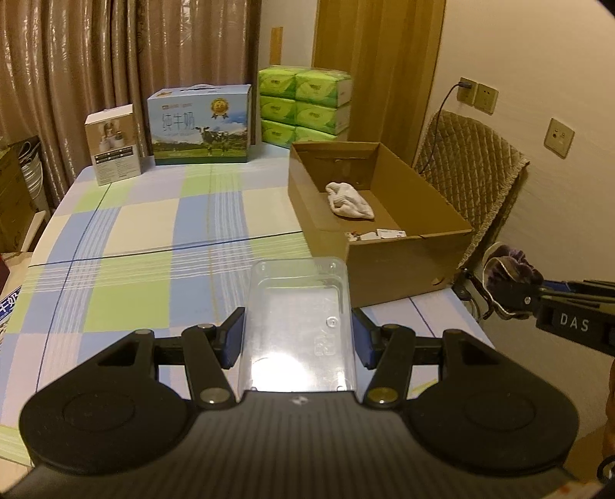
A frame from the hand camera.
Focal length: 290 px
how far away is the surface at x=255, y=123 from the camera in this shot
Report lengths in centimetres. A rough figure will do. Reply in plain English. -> In camera coordinates, the surface at x=255, y=123 has a depth of 90 centimetres.
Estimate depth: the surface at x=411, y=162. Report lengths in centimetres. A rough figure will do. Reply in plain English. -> From the viewpoint of this photo, the surface at x=411, y=162 is 112 centimetres away.
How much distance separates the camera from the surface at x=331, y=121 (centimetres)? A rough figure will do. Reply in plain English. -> The camera is separated from the surface at x=331, y=121 by 72 centimetres.
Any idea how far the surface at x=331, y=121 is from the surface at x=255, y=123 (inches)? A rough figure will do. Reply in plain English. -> The surface at x=255, y=123 lies at a distance from the surface at x=331, y=121 of about 12 inches.
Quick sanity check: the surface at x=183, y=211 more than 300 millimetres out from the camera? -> Yes.
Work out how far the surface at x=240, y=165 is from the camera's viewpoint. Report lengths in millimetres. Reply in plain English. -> The surface at x=240, y=165 has a depth from the camera of 746 millimetres.
